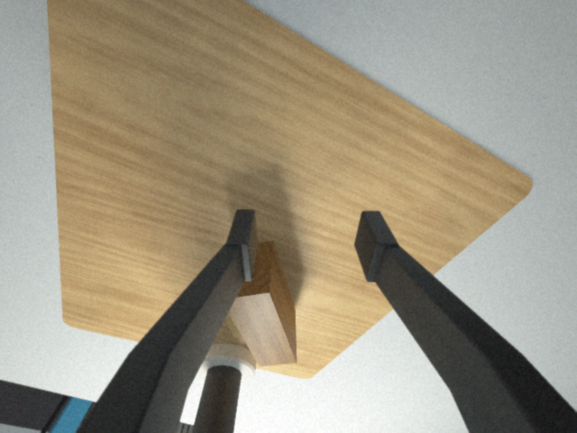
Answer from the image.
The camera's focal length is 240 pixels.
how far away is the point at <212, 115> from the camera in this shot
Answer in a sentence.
The point at <212, 115> has a depth from the camera of 17.5 centimeters.
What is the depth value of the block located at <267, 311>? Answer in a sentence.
The range from the camera to the block located at <267, 311> is 20.1 centimeters.
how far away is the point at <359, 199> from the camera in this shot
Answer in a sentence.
The point at <359, 199> is at a depth of 21.5 centimeters.
